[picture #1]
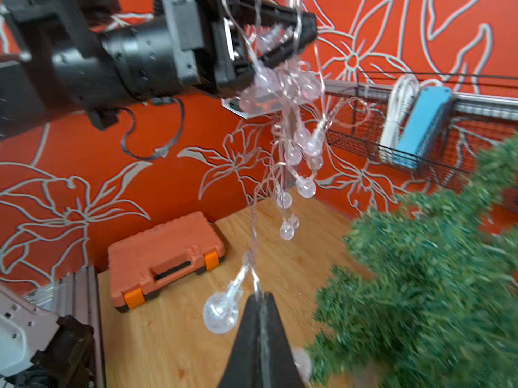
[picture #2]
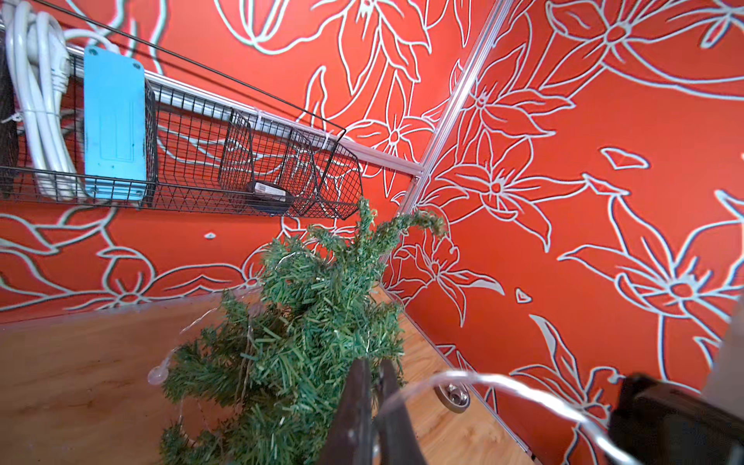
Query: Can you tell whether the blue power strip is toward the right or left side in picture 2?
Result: Left.
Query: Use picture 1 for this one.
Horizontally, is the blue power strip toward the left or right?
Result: Right.
